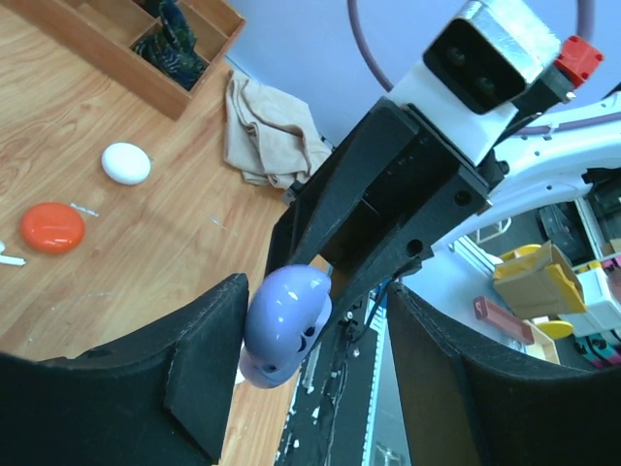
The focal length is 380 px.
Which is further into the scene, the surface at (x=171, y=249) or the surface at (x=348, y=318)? the surface at (x=348, y=318)
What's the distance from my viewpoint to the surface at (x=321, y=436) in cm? about 43.5 cm
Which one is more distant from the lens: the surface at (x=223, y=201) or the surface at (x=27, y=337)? the surface at (x=223, y=201)
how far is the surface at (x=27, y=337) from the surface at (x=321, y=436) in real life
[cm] about 31.2 cm
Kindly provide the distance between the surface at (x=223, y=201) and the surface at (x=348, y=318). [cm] about 23.6 cm
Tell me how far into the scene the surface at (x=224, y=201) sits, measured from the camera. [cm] about 50.1 cm
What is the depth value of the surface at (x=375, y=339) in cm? about 56.5 cm
